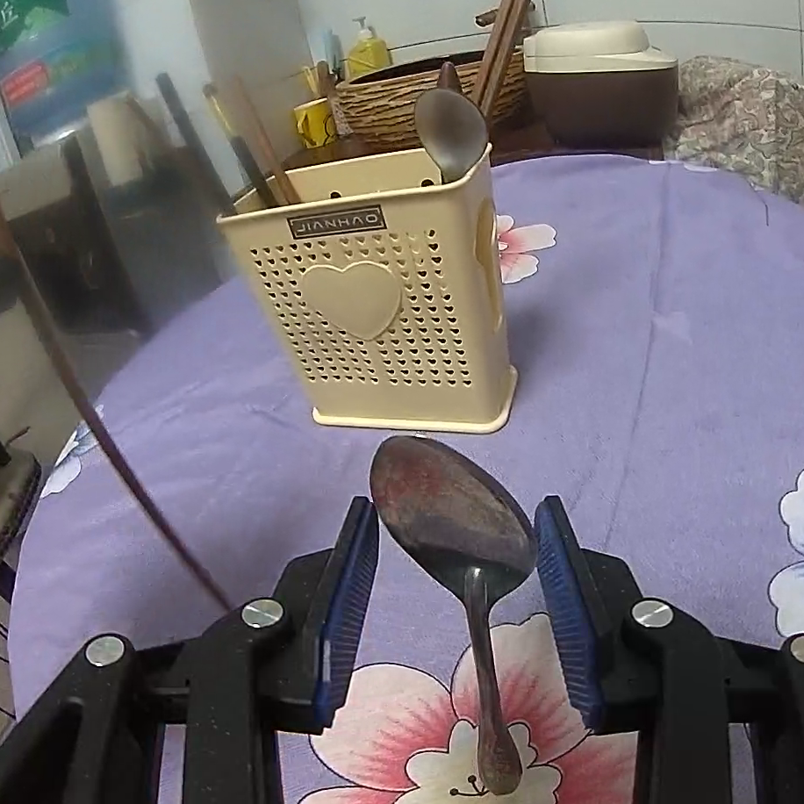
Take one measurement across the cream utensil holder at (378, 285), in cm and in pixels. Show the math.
Physical span ≈ 16.5 cm
Edge pixels: (350, 160), (382, 427)
Span in the image = sqrt((382 - 350)^2 + (427 - 160)^2) = 269 px
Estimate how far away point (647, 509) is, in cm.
25.4
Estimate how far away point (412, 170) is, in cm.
28.9
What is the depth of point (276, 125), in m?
1.065
